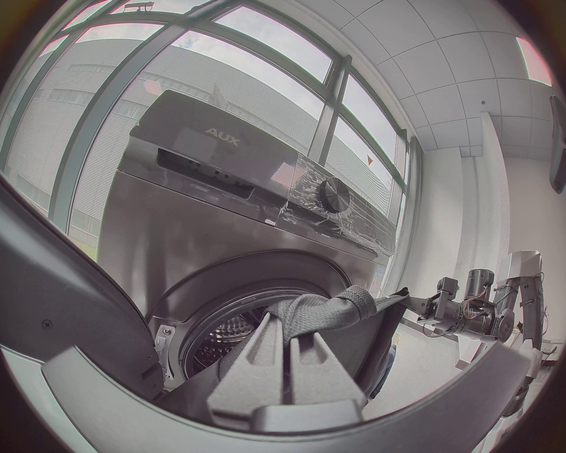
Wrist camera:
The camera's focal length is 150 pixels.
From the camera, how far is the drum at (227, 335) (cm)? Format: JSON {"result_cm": 47.3}
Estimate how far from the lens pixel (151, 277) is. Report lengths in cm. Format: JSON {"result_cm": 14.5}
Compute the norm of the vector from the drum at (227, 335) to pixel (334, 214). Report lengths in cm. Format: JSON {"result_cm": 56.6}
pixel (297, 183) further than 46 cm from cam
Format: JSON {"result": false}
